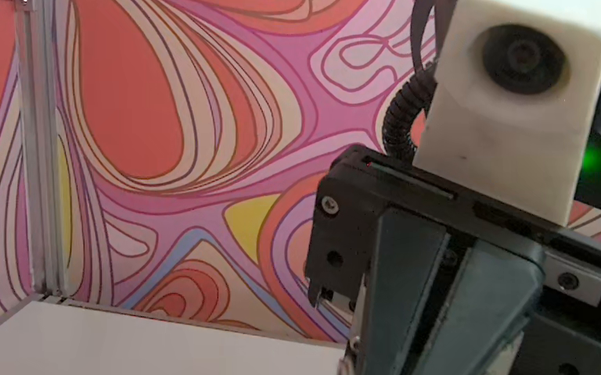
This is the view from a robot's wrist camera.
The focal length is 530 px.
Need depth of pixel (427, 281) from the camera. 140 millimetres.
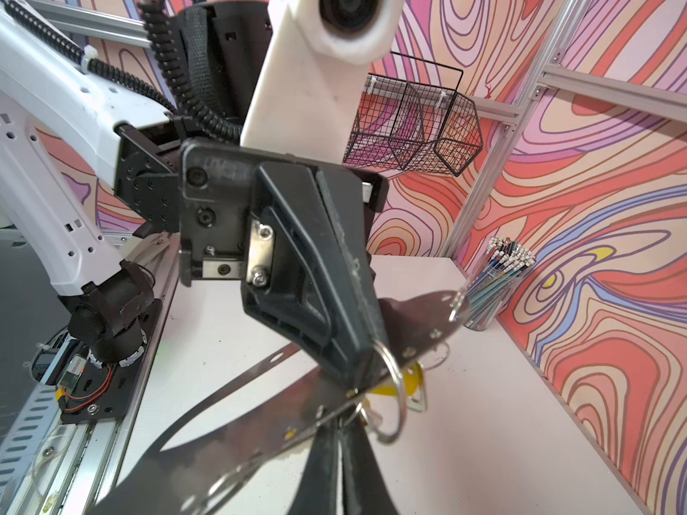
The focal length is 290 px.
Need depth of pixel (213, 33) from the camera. 154 millimetres.
